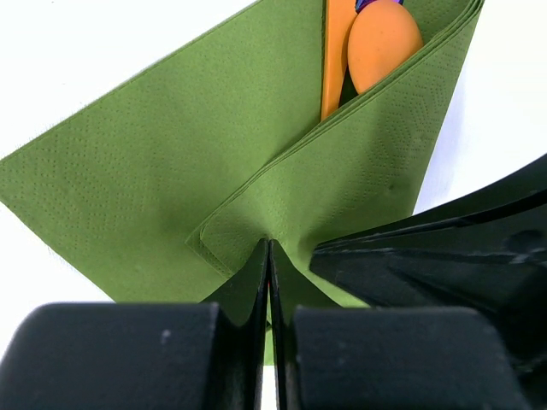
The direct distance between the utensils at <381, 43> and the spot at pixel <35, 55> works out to 4.7 inches.
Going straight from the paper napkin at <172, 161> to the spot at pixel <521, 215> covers 4.4 inches.
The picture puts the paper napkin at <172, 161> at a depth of 4.8 inches.
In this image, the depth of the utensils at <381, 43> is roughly 5.1 inches.
